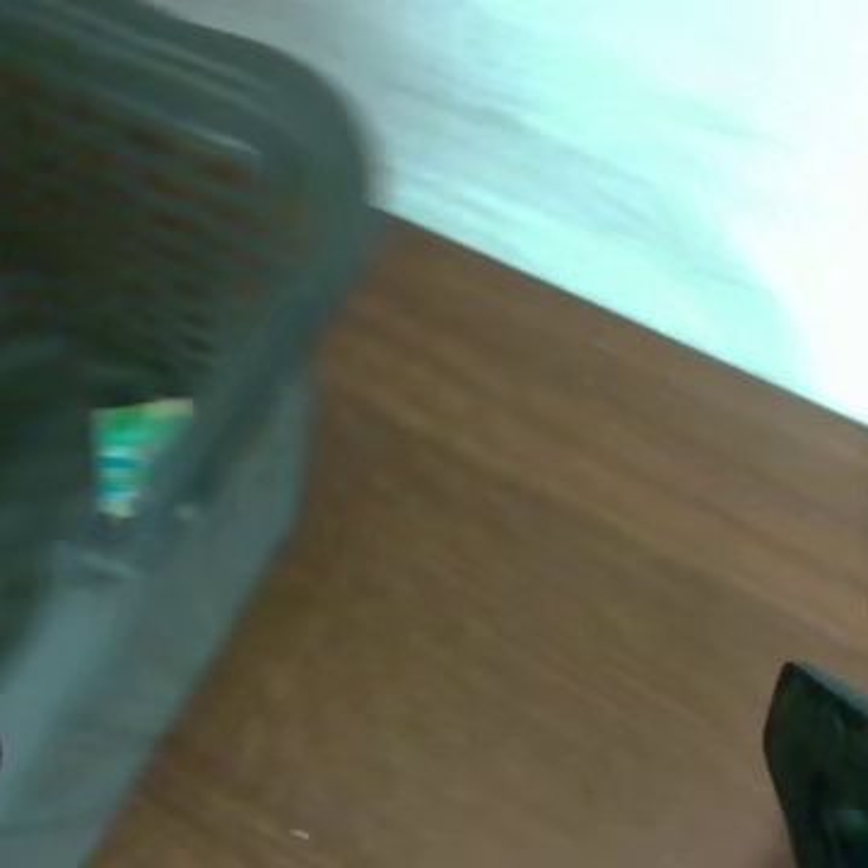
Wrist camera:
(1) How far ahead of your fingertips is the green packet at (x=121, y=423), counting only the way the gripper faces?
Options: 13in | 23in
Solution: 13in
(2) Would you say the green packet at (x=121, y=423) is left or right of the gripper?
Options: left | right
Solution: left
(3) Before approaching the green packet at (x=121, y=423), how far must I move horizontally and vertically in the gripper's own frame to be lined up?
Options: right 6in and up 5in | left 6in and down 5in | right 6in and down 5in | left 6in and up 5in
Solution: left 6in and down 5in
